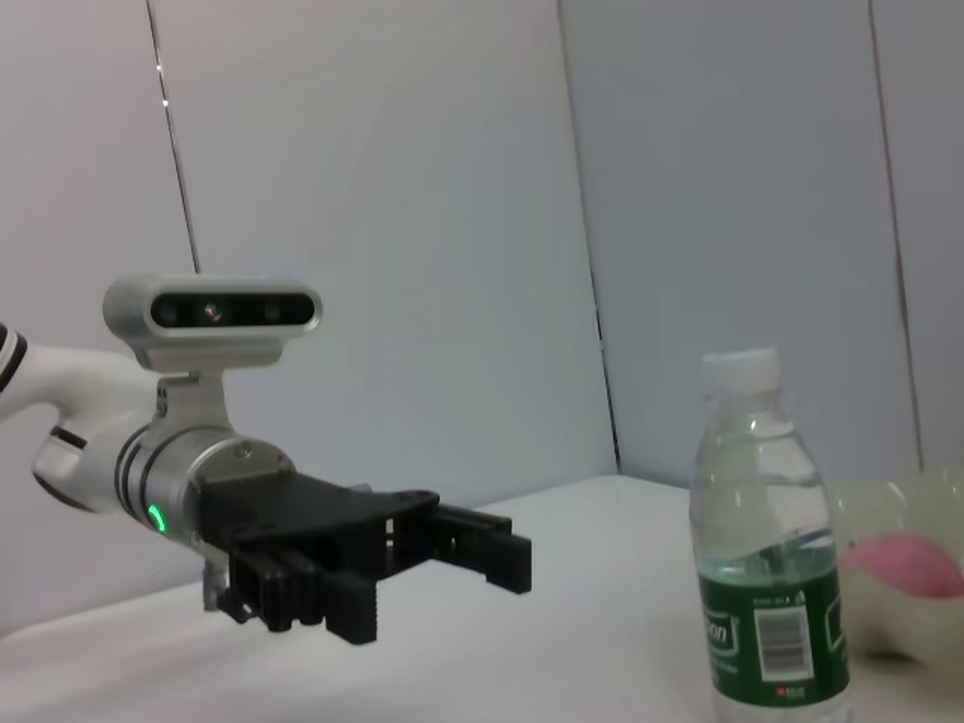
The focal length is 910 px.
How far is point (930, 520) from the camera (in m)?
0.577
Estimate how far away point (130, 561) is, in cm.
80.0
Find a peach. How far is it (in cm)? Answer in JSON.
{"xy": [904, 565], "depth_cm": 46.1}
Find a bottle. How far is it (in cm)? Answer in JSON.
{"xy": [768, 573], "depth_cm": 37.9}
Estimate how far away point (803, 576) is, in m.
0.378
